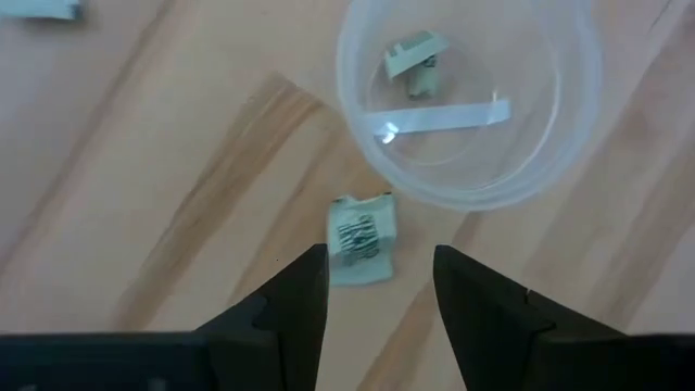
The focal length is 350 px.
Please compare the surface at column 43, row 312 and the surface at column 596, row 84 and say which is nearer to the camera.

the surface at column 43, row 312

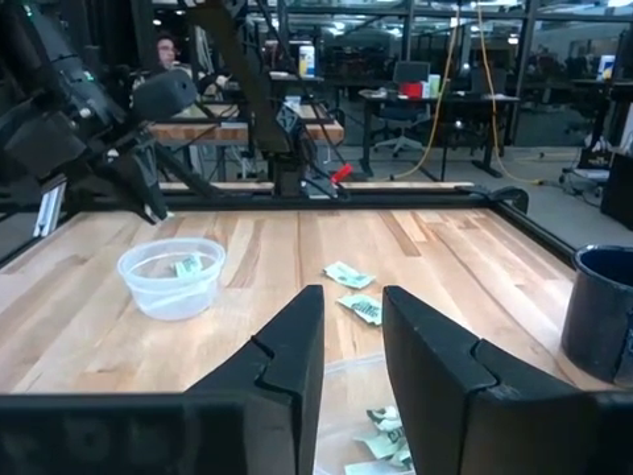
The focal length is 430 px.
Please compare the surface at column 185, row 140 and the surface at column 384, row 231 and say which is nearer to the camera.

the surface at column 384, row 231

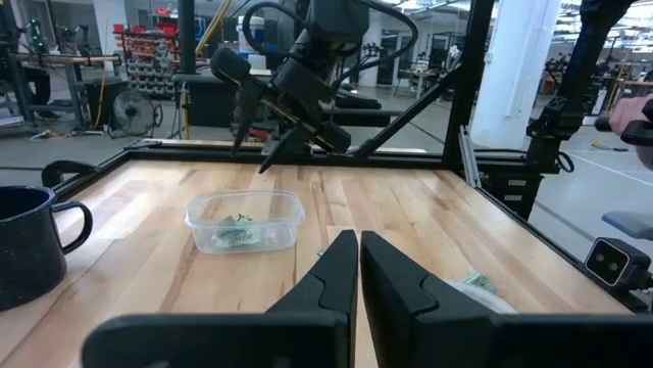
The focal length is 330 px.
Please compare the surface at column 608, row 145 and the surface at column 207, row 284 and say which is nearer to the camera.

the surface at column 207, row 284

